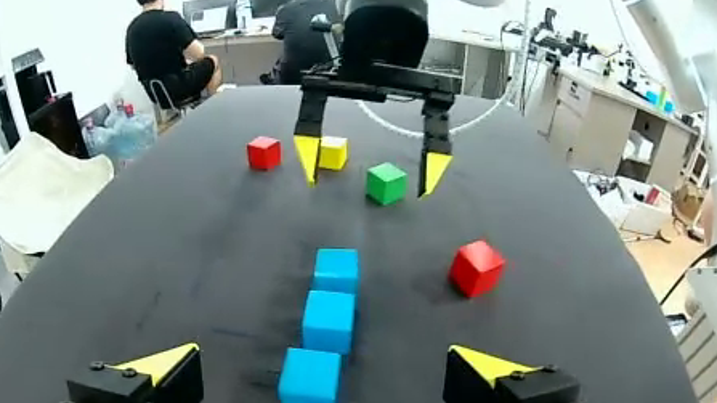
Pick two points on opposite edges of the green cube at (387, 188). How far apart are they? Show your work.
True size: about 4.5 cm
Opposite edges: (387, 162), (387, 204)
Size in pixels = 204 - 162 = 42 px
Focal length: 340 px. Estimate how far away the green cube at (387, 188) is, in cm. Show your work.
Distance = focal length * true size / size in pixels = 340 * 4.5 / 42 = 36.4 cm
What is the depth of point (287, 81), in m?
1.857
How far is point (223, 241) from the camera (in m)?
0.310
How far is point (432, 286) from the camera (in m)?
0.263
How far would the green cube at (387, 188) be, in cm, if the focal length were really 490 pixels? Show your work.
Distance = focal length * true size / size in pixels = 490 * 4.5 / 42 = 52.5 cm
